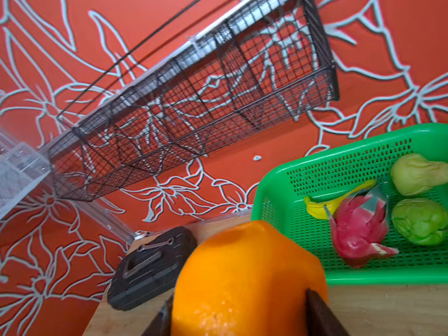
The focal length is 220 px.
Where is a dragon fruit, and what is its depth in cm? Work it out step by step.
Position in the image: (358, 226)
Endpoints: (331, 236), (386, 222)
Apparent size = sqrt((386 - 331)**2 + (236 - 222)**2) = 57 px
Real size ~ 8.8 cm
Depth = focal length * real size / apparent size = 220 * 8.8 / 57 = 34.0 cm
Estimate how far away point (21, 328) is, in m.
0.565
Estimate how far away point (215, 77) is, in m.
0.422
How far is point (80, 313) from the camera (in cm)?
67.9
